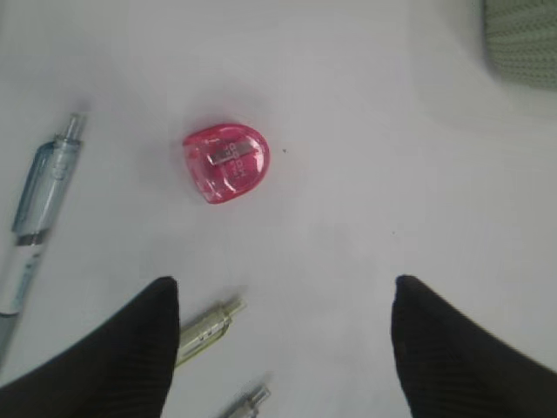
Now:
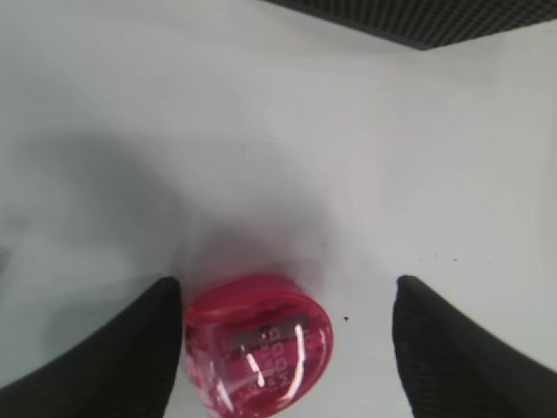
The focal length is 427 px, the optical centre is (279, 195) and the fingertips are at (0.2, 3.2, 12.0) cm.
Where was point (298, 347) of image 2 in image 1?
[248, 156]
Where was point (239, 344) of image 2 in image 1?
[214, 154]
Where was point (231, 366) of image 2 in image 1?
[211, 167]
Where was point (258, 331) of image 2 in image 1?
[223, 147]
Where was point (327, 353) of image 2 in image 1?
[266, 161]
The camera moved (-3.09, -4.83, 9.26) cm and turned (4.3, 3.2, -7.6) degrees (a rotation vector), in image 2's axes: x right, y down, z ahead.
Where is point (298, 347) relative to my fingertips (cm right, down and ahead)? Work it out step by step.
Match in image 1: (248, 156)
Lens distortion: small
Corrected for the turn = (248, 156) rotated by (-4.3, -3.2, 7.6) degrees = (227, 183)
Disparity in y = 183 - 347 = -164 px
Pixels from centre = 183 - 195 = -12 px
Depth = (focal length × move down - pixels from centre × move ahead) / disparity = (427 × (-4.83) - (-12) × 9.26) / (-164) = (-2062.41 - (-111.12)) / (-164) = -1951.29 / (-164) = 11.9 cm
Right of the camera = (x - centre x) × depth / focal length = (298 - 279) × 11.9 / 427 = 0.5 cm
Down from the camera = (y - centre y) × depth / focal length = (347 - 195) × 11.9 / 427 = 4.2 cm
From the fingertips = (right, down, depth) - fingertips = (0.5, 4.2, 11.9) - (0.2, 3.2, 12.0) = (0.3, 1.0, -0.1) cm
Would the fingertips close on that exact spot? yes
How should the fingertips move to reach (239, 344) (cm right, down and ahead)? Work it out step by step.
Match in image 1: (214, 154)
Lens distortion: small
Corrected for the turn = (214, 154) rotated by (-4.3, -3.2, 7.6) degrees = (194, 176)
Disparity in y = 176 - 344 = -168 px
Pixels from centre = 176 - 195 = -19 px
Depth = (focal length × move down - pixels from centre × move ahead) / disparity = (427 × (-4.83) - (-19) × 9.26) / (-168) = (-2062.41 - (-175.94)) / (-168) = -1886.47 / (-168) = 11.2 cm
Right of the camera = (x - centre x) × depth / focal length = (239 - 279) × 11.2 / 427 = -1.0 cm
Down from the camera = (y - centre y) × depth / focal length = (344 - 195) × 11.2 / 427 = 3.9 cm
From the fingertips = (right, down, depth) - fingertips = (-1.0, 3.9, 11.2) - (0.2, 3.2, 12.0) = (-1.2, 0.7, -0.8) cm
Would the fingertips close on that exact spot? yes
